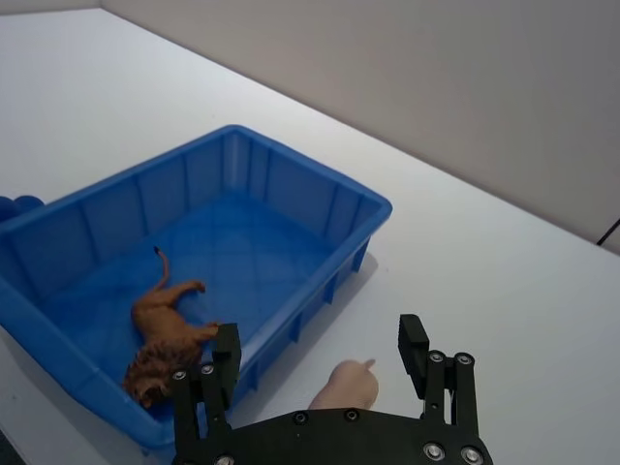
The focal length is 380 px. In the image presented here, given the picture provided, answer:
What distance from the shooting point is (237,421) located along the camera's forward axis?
240 mm

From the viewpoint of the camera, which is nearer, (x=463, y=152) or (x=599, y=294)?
(x=599, y=294)

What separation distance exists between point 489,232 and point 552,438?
0.23m

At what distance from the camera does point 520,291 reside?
0.37 meters

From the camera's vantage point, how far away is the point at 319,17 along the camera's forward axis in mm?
531

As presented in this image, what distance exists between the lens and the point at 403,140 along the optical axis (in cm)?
54.7

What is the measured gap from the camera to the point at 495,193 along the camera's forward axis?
503 mm

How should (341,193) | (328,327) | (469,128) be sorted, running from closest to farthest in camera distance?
(328,327), (341,193), (469,128)

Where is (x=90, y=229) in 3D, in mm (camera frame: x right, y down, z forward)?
(-159, -3, 278)

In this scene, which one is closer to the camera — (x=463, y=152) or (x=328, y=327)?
(x=328, y=327)

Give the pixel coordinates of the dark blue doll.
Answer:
[15,205]

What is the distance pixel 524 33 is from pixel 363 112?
22.2 cm

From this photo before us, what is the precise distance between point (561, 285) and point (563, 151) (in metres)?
0.16

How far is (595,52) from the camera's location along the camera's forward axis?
37.4cm

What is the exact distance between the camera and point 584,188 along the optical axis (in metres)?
0.44

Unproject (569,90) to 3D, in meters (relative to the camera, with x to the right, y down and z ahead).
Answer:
(0.278, -0.151, 0.401)

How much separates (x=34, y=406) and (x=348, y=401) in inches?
7.39

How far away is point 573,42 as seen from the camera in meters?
0.38
